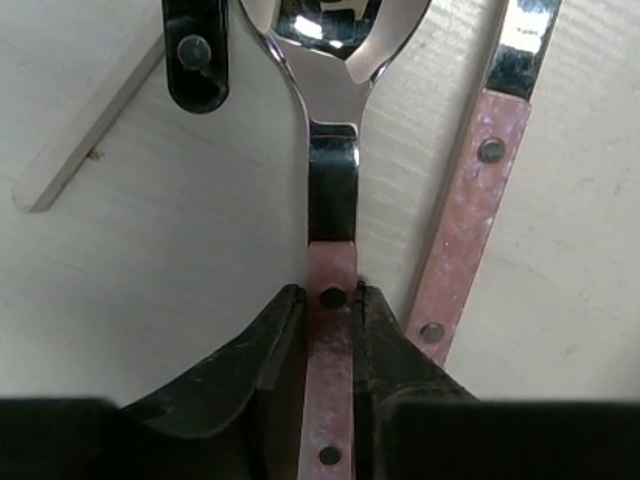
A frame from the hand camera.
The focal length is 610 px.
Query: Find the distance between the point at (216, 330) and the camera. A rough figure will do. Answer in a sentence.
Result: The z-distance from the camera to the point at (216, 330) is 15 cm.
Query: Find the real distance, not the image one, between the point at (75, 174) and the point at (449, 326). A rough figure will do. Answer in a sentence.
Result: Going straight from the point at (75, 174) to the point at (449, 326) covers 10 cm.
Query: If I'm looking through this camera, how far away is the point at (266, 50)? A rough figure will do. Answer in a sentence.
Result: The camera sees the point at (266, 50) at a depth of 13 cm.
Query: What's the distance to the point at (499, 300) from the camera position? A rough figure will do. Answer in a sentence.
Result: The range from the camera to the point at (499, 300) is 15 cm.
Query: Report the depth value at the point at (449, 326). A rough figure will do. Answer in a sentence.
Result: The picture puts the point at (449, 326) at a depth of 15 cm.
